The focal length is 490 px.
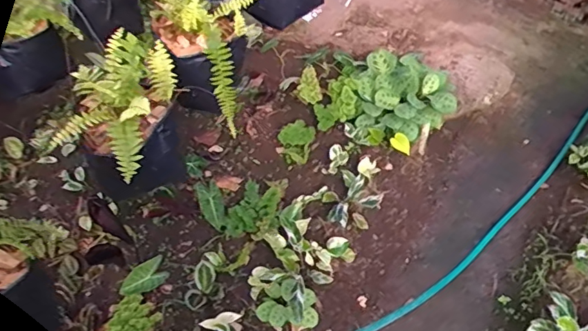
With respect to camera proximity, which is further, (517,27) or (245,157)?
(517,27)

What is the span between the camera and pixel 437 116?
68.08 inches

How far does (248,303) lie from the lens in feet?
4.49

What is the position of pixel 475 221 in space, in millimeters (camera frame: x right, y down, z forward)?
(598, 183, 1628)

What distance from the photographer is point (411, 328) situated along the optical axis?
1.45 meters

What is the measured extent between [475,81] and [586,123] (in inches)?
16.63

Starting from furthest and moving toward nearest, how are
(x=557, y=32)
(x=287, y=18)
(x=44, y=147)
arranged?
(x=557, y=32), (x=44, y=147), (x=287, y=18)

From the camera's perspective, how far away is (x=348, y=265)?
4.914 ft

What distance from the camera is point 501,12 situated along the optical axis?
226.7 centimetres

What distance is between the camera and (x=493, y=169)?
1.75 metres

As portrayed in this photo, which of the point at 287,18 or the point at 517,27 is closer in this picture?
the point at 287,18

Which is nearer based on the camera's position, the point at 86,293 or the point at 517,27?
the point at 86,293

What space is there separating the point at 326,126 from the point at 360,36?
0.66 meters

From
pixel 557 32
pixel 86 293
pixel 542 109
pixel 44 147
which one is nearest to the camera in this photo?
pixel 86 293

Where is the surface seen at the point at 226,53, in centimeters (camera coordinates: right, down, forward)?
(-11.1, -18.5, 81.4)

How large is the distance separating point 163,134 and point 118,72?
0.369 feet

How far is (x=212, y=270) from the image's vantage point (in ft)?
4.46

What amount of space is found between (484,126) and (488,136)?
0.143ft

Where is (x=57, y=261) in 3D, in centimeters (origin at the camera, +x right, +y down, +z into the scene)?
(-70.0, 28.5, 146.2)

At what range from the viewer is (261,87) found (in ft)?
5.98

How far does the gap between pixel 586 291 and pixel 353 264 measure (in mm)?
652

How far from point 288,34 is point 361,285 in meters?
1.13

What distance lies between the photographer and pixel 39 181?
1.59 metres
